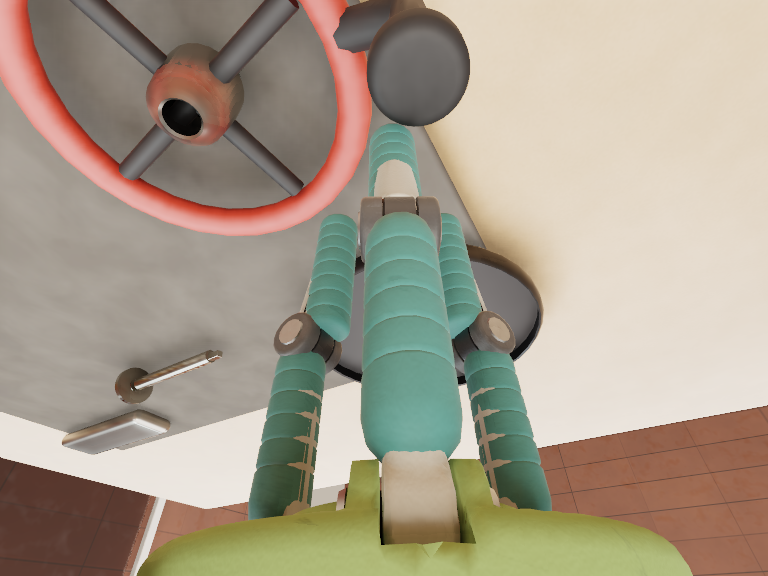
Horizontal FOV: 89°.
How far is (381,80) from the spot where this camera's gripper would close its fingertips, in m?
0.043

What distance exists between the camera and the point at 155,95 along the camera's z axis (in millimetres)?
159

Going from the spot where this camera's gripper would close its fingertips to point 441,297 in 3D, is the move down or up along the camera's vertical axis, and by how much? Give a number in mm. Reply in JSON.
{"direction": "down", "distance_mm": 23}

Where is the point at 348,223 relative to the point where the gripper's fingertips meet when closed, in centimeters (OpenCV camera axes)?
(-1.5, -0.2, 0.9)

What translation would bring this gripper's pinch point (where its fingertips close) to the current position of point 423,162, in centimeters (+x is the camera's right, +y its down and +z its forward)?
(2.1, -5.2, 10.0)

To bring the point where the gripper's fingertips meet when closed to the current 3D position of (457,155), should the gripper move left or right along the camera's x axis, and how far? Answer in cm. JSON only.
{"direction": "right", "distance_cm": 4.3}

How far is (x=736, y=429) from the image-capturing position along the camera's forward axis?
179.9cm

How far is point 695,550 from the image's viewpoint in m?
1.644

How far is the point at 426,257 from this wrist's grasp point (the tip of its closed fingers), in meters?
0.065

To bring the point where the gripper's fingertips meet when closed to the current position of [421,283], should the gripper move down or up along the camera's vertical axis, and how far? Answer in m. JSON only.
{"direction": "down", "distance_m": 0.020}

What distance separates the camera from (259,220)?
0.732 feet

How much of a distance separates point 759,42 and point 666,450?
88.32 inches

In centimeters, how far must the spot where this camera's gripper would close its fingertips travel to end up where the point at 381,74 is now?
4.4

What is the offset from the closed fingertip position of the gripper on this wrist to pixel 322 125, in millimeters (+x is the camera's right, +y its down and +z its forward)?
(-36, -67, 83)

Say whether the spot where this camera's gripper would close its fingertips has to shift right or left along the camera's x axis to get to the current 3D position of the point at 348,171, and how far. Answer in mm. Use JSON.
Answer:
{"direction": "left", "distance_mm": 21}

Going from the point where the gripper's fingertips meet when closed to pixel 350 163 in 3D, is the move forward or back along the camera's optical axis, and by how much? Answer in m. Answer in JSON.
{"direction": "forward", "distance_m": 0.066}

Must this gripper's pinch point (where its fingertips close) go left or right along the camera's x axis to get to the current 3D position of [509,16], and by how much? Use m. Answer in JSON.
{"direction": "right", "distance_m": 0.058}

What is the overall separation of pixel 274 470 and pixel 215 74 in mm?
161

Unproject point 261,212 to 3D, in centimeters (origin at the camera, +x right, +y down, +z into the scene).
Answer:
(-7.0, -4.3, 22.3)

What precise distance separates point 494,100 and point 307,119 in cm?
10.4
